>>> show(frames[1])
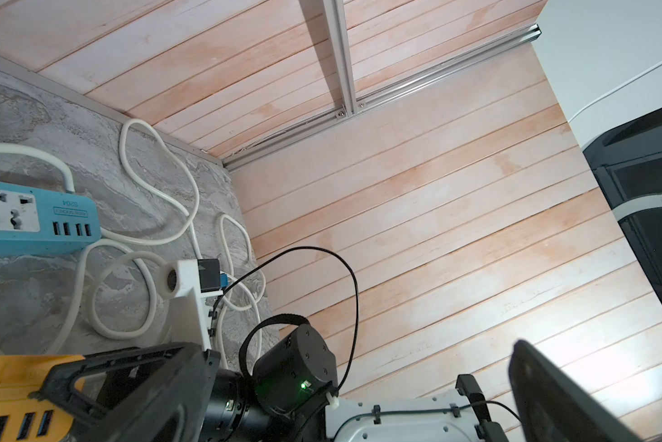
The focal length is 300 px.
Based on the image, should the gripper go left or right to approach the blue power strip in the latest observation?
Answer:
left
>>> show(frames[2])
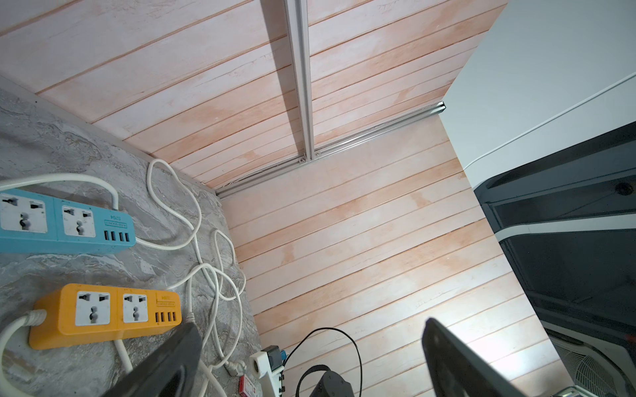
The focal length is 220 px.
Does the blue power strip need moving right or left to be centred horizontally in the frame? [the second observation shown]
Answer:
right
